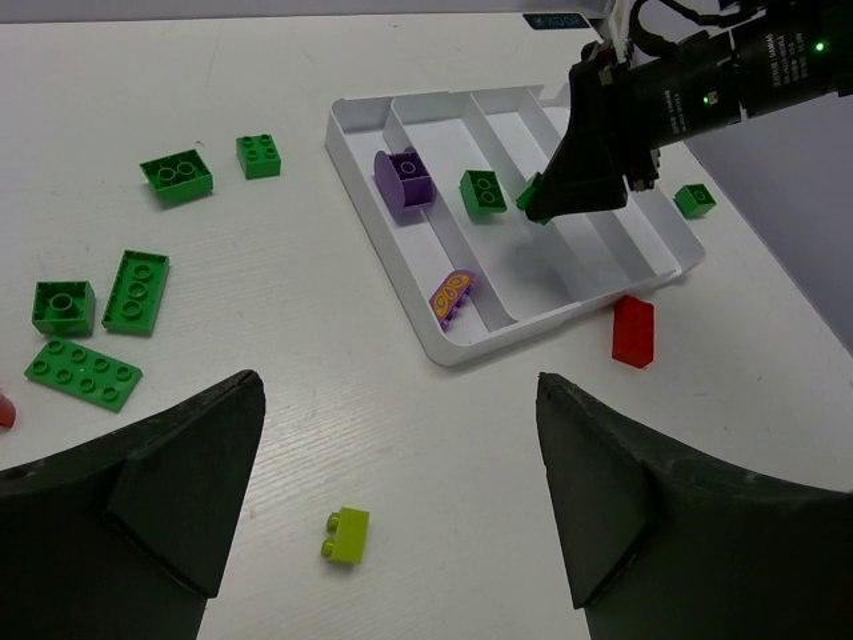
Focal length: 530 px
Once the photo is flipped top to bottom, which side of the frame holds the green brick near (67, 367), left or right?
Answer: left
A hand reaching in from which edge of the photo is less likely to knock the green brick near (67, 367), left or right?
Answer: right
